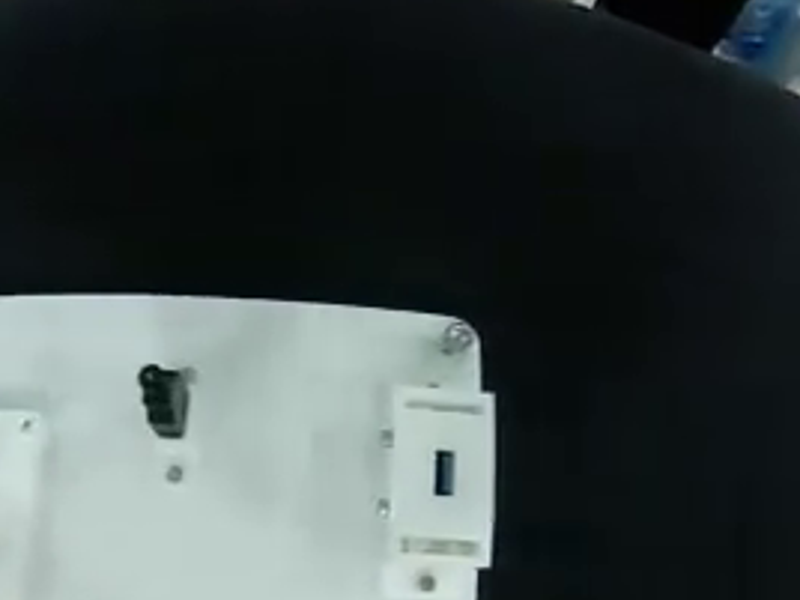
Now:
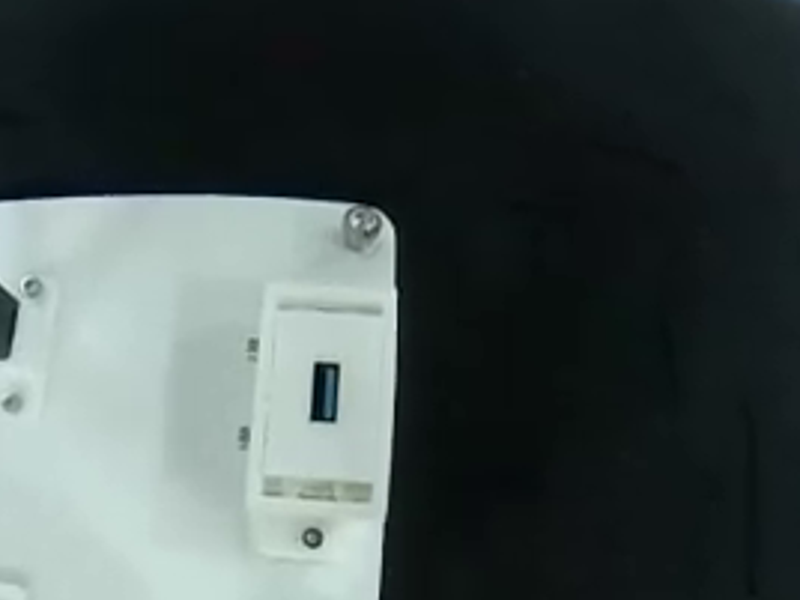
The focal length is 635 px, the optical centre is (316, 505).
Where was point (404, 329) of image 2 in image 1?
[497, 423]
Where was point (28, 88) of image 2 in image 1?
[150, 187]
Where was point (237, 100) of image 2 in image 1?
[342, 216]
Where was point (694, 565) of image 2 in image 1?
[709, 597]
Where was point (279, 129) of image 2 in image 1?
[379, 246]
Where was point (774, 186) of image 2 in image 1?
[771, 278]
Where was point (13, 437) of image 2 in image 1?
[174, 502]
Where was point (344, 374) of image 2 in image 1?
[458, 459]
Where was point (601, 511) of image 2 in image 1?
[637, 558]
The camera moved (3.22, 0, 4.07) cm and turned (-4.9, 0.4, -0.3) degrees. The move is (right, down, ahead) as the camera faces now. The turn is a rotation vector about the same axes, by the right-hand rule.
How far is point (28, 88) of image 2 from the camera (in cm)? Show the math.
In image 1: (150, 187)
Lens distortion: too large to triangulate
Estimated depth: about 16.0 cm
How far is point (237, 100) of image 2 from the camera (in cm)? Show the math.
In image 1: (342, 216)
Lens distortion: too large to triangulate
Estimated depth: about 16.1 cm
